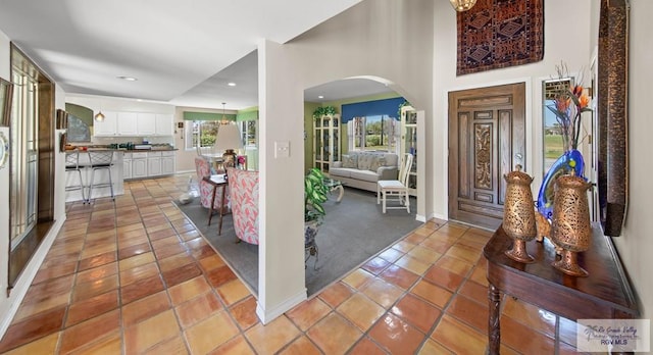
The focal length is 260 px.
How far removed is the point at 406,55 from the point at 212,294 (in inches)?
132

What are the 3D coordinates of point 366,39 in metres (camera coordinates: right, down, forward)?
(0.38, -1.31, 2.43)

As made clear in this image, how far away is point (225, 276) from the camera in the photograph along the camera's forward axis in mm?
2395

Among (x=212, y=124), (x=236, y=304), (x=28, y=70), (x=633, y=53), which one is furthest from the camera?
(x=212, y=124)

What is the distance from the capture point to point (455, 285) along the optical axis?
223cm

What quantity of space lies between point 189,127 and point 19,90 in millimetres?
6303

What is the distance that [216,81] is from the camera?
512cm

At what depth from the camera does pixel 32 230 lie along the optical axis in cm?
313

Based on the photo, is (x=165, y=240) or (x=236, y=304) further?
(x=165, y=240)

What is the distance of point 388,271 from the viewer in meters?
2.47

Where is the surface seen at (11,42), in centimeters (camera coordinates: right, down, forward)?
(-250, -107, 203)

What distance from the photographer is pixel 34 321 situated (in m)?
1.78

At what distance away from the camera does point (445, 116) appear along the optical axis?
383cm

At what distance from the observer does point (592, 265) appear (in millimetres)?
1036

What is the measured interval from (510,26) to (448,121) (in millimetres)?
1319

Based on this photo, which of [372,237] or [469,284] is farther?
[372,237]

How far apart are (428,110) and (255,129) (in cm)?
728

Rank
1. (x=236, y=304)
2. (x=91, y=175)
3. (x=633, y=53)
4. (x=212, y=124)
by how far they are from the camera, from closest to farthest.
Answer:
(x=633, y=53), (x=236, y=304), (x=91, y=175), (x=212, y=124)

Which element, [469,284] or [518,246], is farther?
[469,284]

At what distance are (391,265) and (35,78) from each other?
15.0ft

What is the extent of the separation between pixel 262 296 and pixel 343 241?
150 cm

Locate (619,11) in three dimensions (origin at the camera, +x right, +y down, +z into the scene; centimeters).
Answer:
(112, -63, 98)

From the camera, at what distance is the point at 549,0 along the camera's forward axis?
2.93 m
